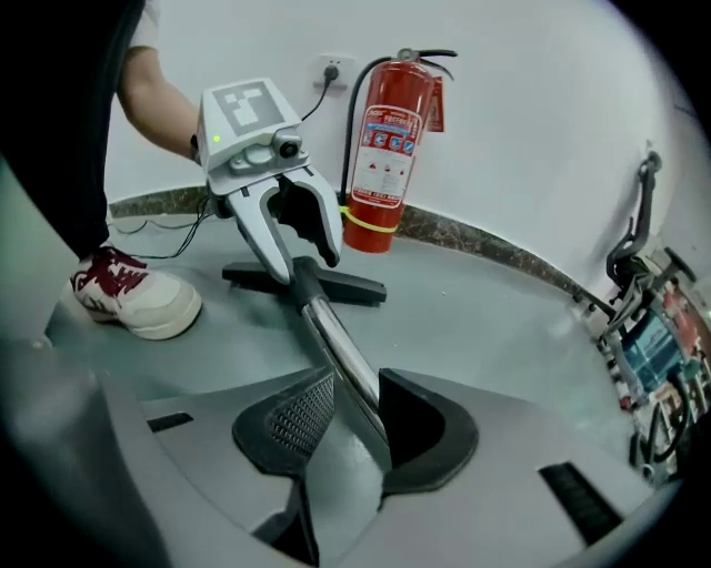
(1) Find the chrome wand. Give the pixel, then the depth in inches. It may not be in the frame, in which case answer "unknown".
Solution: (339, 345), 5.9 inches
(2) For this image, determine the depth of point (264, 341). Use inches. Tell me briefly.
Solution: Around 7.5 inches.
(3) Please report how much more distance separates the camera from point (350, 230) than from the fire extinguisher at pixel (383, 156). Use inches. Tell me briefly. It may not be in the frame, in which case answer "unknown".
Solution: That's about 4.8 inches.
